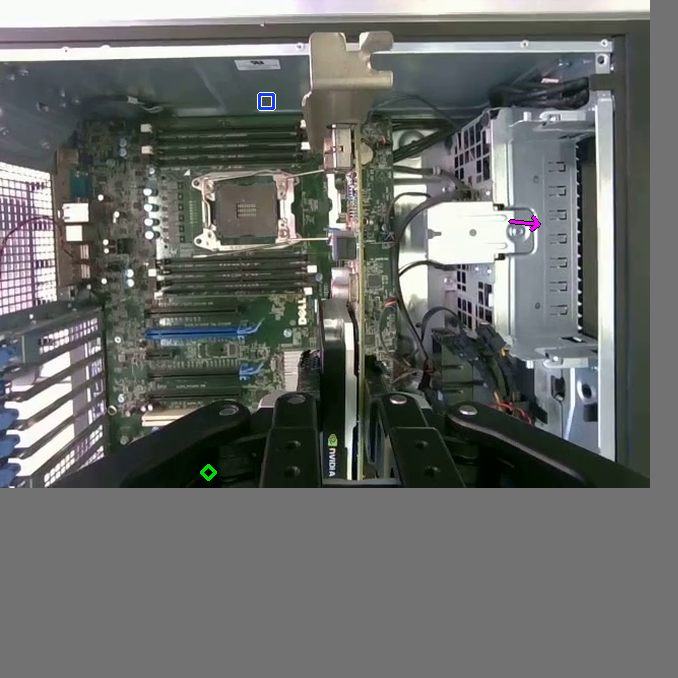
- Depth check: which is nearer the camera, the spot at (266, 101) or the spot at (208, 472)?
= spot at (208, 472)
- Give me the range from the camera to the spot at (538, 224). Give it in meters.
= 0.314
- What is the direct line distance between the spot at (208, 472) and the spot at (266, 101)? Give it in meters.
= 0.318
